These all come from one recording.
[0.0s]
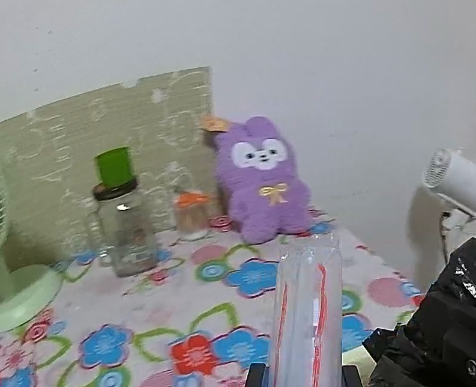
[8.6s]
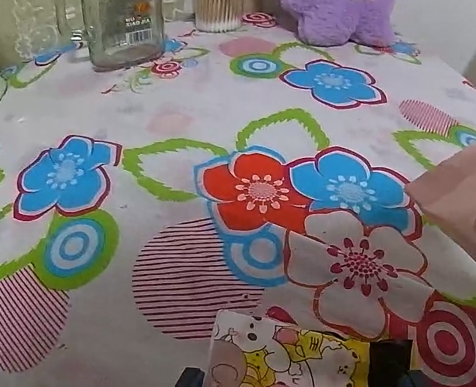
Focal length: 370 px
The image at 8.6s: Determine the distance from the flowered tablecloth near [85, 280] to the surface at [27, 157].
around 131 mm

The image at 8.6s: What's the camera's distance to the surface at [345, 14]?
around 349 mm

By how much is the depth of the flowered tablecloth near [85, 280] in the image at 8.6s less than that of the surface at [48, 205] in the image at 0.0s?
461 mm

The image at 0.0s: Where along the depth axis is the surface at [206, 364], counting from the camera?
around 353 mm

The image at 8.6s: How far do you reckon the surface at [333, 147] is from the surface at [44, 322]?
around 189 mm

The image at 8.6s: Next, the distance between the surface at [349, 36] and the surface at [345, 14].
around 26 mm

